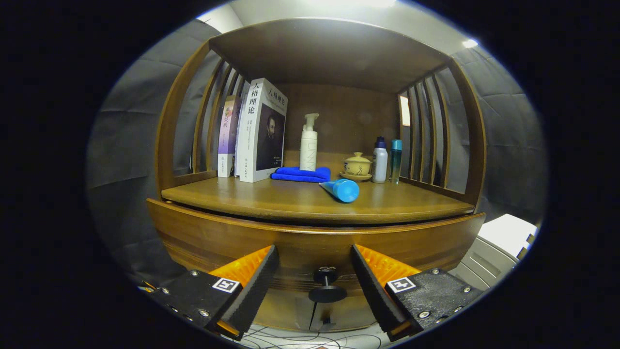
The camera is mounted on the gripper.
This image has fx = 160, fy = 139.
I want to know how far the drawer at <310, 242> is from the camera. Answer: 6 in from the camera.
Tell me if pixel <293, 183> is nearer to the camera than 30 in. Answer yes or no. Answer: Yes.
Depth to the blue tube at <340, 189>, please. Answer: Roughly 8 in from the viewpoint.
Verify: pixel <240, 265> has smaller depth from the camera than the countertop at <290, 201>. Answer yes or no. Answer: Yes.
